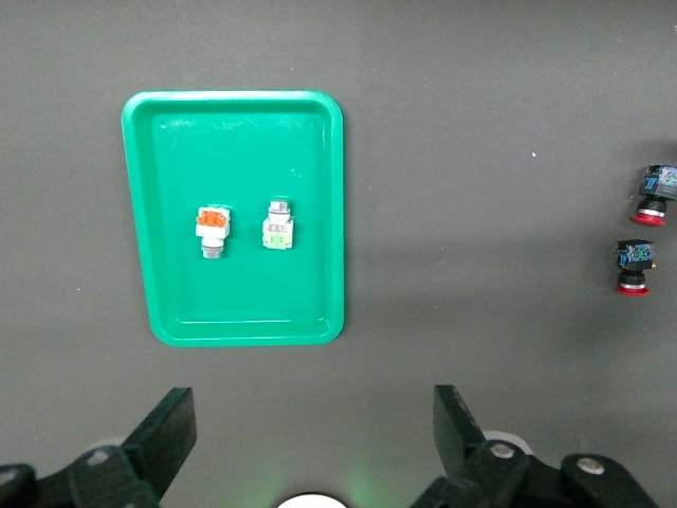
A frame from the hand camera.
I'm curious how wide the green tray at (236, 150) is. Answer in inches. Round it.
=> I'd put it at 10 in.
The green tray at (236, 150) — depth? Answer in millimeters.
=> I'd say 524 mm.
